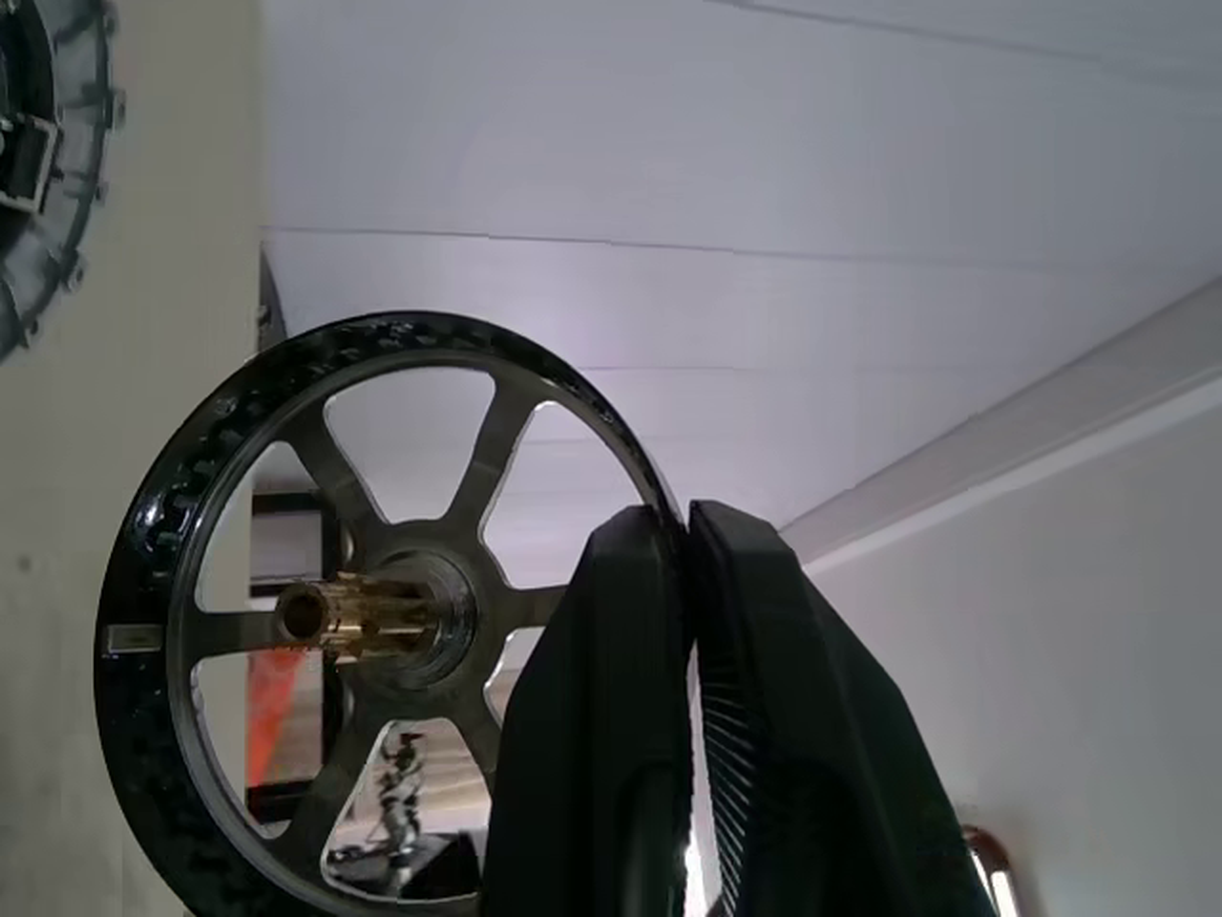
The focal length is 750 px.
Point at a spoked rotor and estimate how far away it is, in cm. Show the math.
Pixel: (417, 616)
Endpoints: (132, 504), (484, 693)
Size in pixels = sqrt((484 - 132)**2 + (693 - 504)**2) = 400 px
Real size ~ 5.5 cm
Depth = focal length * real size / size in pixels = 750 * 5.5 / 400 = 10.3 cm
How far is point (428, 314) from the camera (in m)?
0.103
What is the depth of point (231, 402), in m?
0.103
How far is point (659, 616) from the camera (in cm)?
7.1
